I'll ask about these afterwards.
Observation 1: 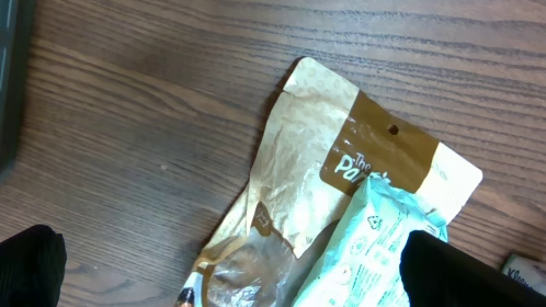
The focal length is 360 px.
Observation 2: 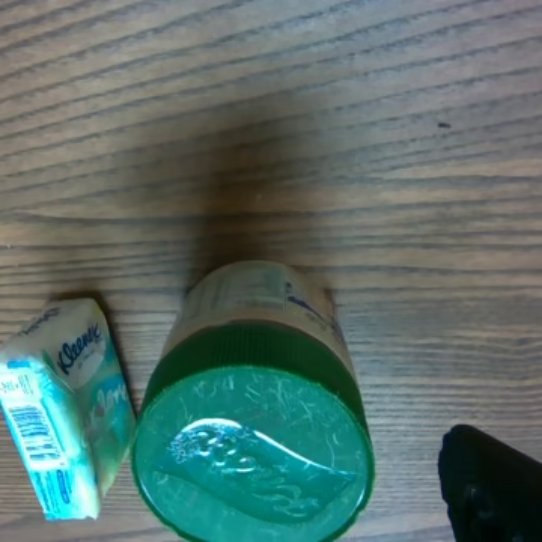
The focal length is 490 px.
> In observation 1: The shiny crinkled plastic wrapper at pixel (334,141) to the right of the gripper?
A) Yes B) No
A
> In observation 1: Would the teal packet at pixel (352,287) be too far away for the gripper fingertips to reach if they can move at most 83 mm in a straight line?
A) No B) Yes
B
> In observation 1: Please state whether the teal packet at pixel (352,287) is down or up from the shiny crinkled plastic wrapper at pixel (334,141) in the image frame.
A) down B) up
A
